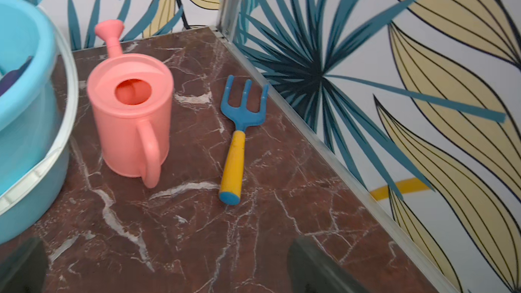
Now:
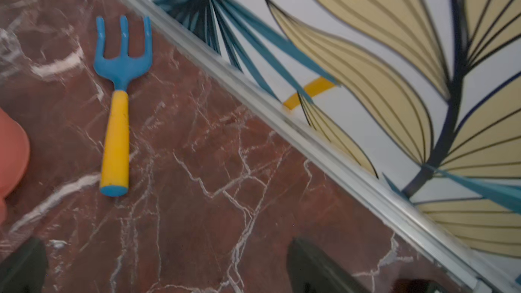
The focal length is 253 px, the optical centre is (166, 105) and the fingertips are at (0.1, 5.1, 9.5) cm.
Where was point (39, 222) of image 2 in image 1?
[170, 199]
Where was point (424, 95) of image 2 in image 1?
out of view
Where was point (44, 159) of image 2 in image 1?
[177, 159]
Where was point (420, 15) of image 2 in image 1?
out of view
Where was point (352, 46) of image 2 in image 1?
[452, 160]
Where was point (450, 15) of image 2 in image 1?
out of view
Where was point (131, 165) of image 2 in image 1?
[242, 187]
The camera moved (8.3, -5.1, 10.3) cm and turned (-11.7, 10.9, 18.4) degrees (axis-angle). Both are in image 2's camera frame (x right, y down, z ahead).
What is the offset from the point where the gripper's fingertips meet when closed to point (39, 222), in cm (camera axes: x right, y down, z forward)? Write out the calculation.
Match in image 1: (170, 199)
Lens distortion: small
Corrected for the turn = (170, 199) rotated by (11.7, -10.9, -18.4) degrees = (143, 146)
Parallax in x = 143 − 39 = 104 px
Pixels from centre = 143 − 166 = -23 px
Depth = (focal length × move right − pixels from centre × move ahead) ÷ parallax = (253 × 8.3 − (-23) × 10.3) ÷ 104 = (2099.9 − (-236.9)) ÷ 104 = 2336.8 ÷ 104 = 22.5 cm
Right of the camera ≈ -11.2 cm
Down from the camera ≈ 9.7 cm
From the fingertips = (right, down, depth) − fingertips = (-11.2, 9.7, 22.5) − (0.1, 5.1, 9.5) = (-11.3, 4.6, 13.0) cm
If I closed now, would that point be between the fingertips? no
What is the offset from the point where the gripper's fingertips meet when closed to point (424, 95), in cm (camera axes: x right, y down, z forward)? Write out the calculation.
Match in image 1: out of view, so can't triangulate
Estimated depth ≈ 21.0 cm
Right of the camera = (x − centre x) × depth ÷ focal length = (424 − 166) × 21.0 ÷ 253 = 21.4 cm
Down from the camera = (y − centre y) × depth ÷ focal length = (95 − 105) × 21.0 ÷ 253 = -0.8 cm
From the fingertips = (right, down, depth) − fingertips = (21.4, -0.8, 21.0) − (0.1, 5.1, 9.5) = (21.3, -5.9, 11.5) cm
If I closed now, would that point be between the fingertips? no
